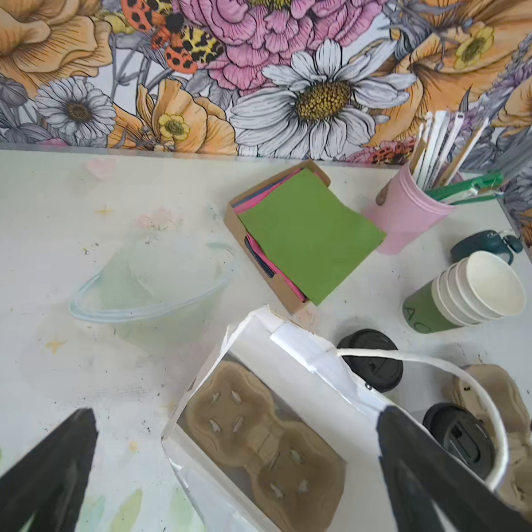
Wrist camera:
am i left of the brown pulp cup carrier located at column 291, row 464
Return a boolean.
true

What's the vertical misalignment between the gripper heading and the brown pulp cup carrier located at column 291, row 464, seen in the wrist cam?
31.8 centimetres down

The brown pulp cup carrier located at column 291, row 464 — how far ahead of the fingertips along the approach axis?
17.5 centimetres

